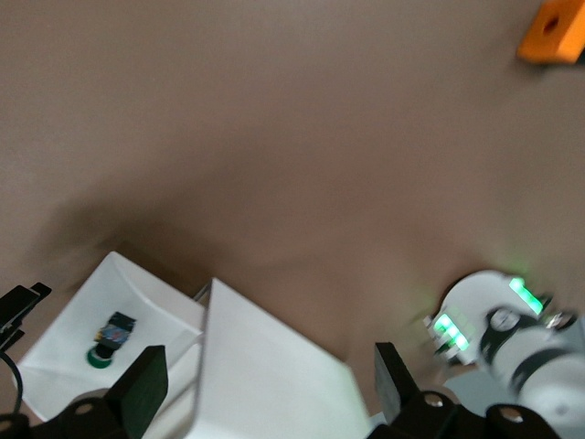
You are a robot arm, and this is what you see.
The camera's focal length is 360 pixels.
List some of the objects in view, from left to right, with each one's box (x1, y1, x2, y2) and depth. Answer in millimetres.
- white plastic bin: [18, 252, 205, 421], 526 mm
- small black green object: [87, 348, 112, 369], 547 mm
- orange block: [517, 0, 585, 63], 457 mm

